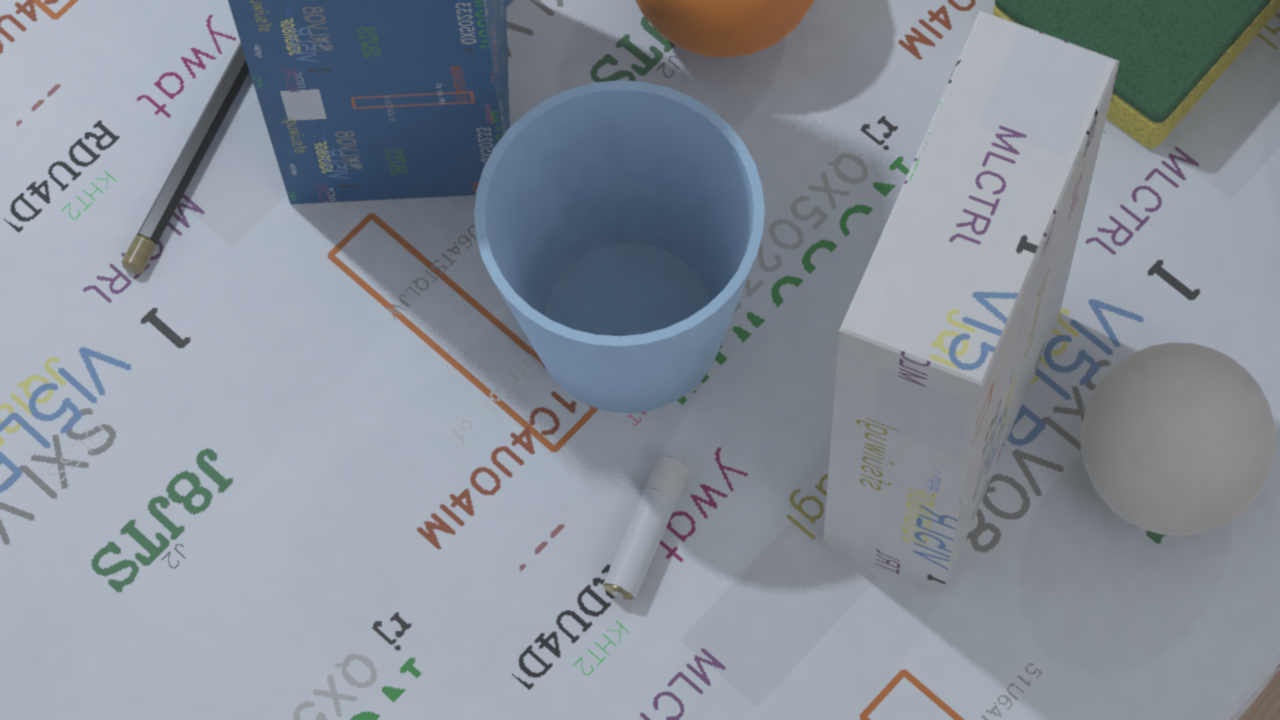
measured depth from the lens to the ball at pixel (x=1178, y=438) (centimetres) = 95.0
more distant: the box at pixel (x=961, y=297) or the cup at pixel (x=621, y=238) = cup
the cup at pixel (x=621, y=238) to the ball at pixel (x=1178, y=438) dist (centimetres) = 18.8
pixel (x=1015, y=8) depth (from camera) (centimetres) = 103.5
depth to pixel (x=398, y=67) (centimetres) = 95.9
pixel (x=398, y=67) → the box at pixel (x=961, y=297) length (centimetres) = 20.4
